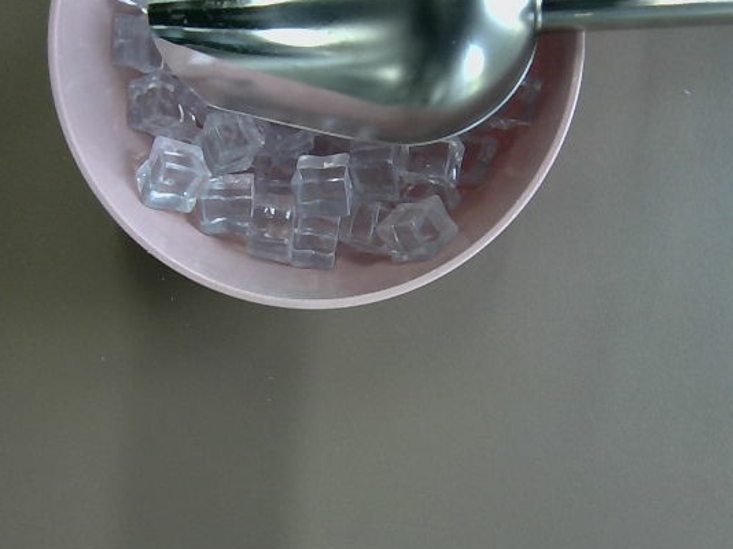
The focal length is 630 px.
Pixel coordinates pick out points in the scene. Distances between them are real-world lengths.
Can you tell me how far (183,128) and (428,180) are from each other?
0.358 ft

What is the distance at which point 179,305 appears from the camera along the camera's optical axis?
1.096ft

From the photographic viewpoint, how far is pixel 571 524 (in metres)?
0.334

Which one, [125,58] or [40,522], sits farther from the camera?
[40,522]

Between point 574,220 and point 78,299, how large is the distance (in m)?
0.264

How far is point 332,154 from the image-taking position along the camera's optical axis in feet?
0.910

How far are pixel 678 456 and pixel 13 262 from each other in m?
0.366

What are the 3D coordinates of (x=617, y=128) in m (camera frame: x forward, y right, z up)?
(0.334, 0.129, 0.075)

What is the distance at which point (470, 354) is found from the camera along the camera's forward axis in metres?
0.334

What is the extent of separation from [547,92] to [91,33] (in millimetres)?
185

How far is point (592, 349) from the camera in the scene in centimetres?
33.4

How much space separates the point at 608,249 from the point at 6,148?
32.2cm

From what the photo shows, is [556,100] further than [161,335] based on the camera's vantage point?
No

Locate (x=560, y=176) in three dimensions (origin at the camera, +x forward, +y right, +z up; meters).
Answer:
(0.334, 0.100, 0.051)

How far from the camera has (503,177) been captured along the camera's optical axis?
0.268 metres

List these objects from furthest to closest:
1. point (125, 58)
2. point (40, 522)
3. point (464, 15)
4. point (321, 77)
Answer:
point (40, 522)
point (125, 58)
point (321, 77)
point (464, 15)

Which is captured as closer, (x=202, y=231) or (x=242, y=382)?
(x=202, y=231)

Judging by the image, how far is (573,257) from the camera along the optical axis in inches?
13.15

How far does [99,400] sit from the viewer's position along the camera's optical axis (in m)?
0.333

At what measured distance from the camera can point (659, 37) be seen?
33.3 cm

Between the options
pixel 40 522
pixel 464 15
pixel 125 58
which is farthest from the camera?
pixel 40 522

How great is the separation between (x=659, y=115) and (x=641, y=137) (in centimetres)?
1.4

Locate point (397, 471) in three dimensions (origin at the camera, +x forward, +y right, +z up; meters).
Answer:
(0.334, 0.016, -0.104)
